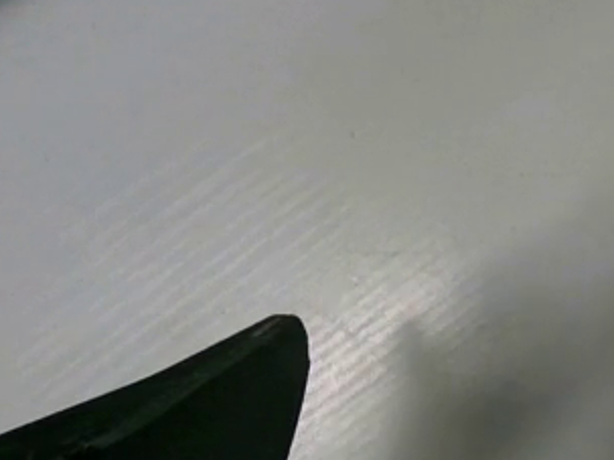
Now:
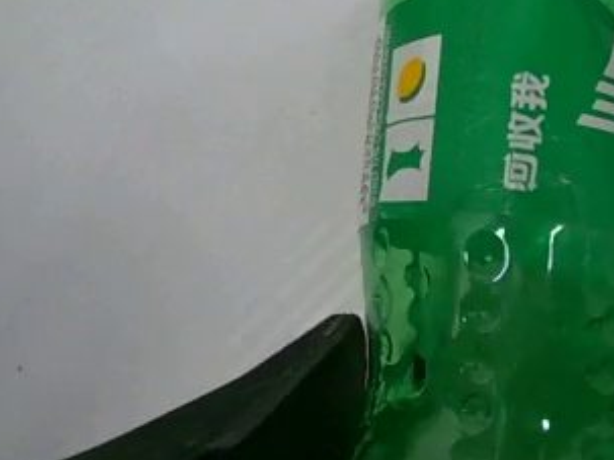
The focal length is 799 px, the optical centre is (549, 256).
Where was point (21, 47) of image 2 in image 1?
out of view
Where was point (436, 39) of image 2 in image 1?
out of view
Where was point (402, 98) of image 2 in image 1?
out of view
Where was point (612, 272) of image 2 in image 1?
out of view
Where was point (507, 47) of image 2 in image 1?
out of view
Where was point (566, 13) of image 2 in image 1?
out of view
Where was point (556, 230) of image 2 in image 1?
out of view
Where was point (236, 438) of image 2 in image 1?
on the gripper
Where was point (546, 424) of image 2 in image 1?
out of view
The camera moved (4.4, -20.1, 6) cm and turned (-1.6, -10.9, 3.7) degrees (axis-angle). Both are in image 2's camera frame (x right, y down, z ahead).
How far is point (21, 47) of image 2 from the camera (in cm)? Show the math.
In image 1: out of view, so can't triangulate
Depth ≈ 19.1 cm
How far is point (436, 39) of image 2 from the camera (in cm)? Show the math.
In image 1: out of view, so can't triangulate
Depth ≈ 10.8 cm
